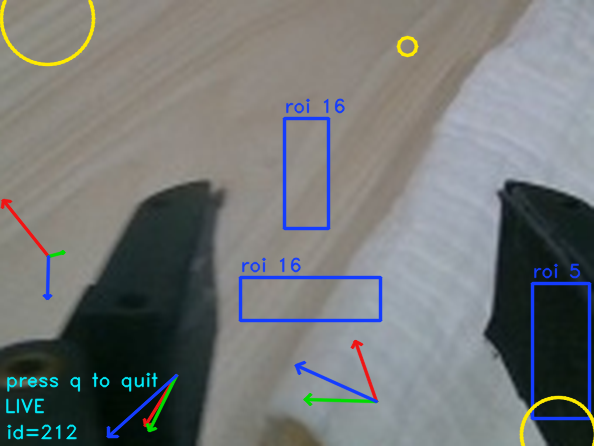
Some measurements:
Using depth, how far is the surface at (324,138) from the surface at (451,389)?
roughly 7.7 cm
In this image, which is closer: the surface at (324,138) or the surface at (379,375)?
the surface at (379,375)
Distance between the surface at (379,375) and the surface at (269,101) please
roughly 8.9 cm
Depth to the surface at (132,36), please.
roughly 21.7 cm
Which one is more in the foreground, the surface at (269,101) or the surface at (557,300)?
the surface at (557,300)
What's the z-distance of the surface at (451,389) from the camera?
roughly 16.9 cm
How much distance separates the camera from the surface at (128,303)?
roughly 7.5 cm
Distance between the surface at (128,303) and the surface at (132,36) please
roughly 15.8 cm
